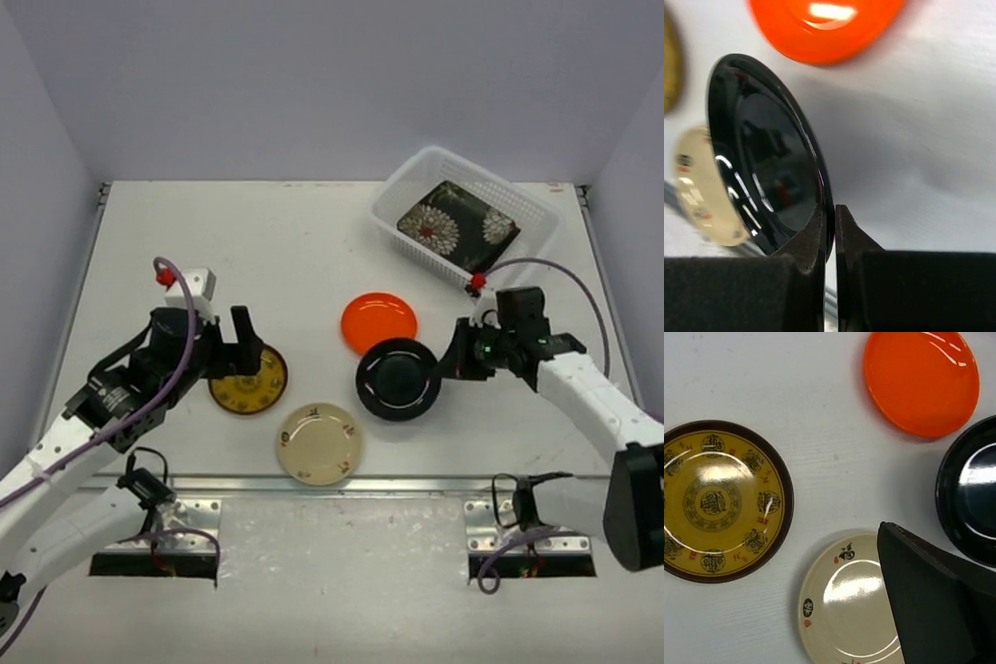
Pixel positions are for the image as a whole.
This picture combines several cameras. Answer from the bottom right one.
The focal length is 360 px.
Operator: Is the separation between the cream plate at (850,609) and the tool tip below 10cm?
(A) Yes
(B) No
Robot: B
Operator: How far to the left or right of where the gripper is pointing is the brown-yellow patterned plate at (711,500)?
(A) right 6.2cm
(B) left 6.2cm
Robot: B
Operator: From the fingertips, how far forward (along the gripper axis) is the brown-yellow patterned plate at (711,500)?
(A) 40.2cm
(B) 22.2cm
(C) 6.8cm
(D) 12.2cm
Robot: D
